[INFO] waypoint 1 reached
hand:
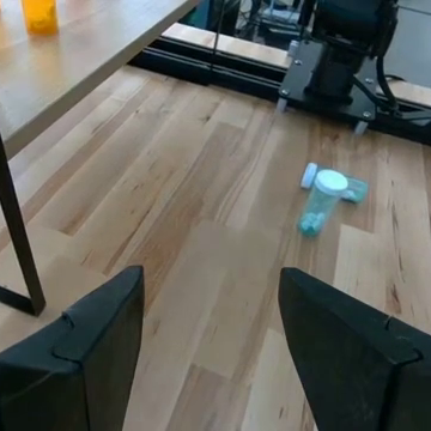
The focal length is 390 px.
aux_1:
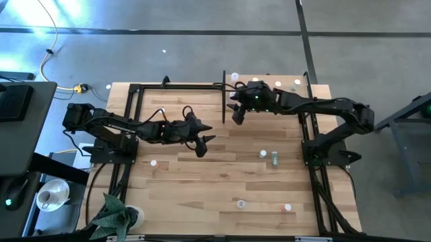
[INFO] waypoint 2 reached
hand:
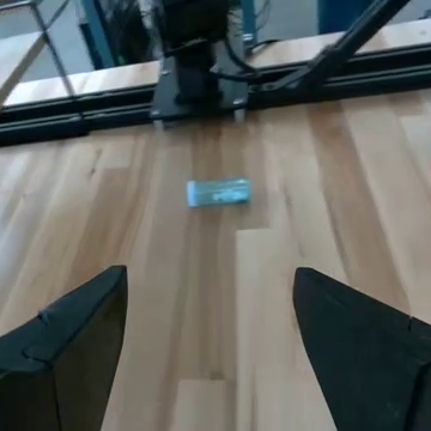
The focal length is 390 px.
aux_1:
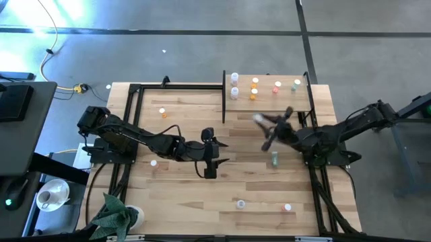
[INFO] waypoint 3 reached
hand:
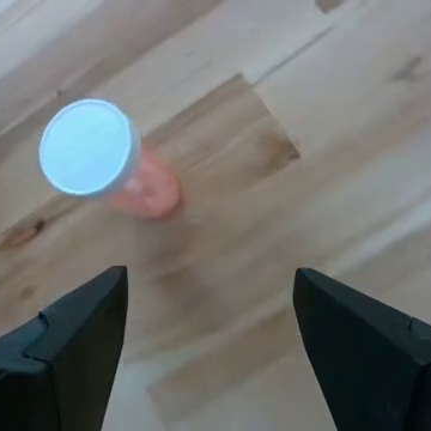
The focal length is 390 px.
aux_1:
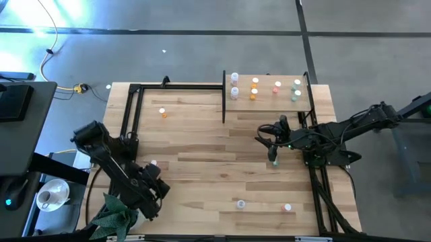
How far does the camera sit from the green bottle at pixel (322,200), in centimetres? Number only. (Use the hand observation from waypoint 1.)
33.9
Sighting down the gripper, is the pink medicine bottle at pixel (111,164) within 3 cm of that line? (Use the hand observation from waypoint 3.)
No.
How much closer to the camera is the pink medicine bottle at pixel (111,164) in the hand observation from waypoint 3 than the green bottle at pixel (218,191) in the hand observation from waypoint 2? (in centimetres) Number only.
29.8
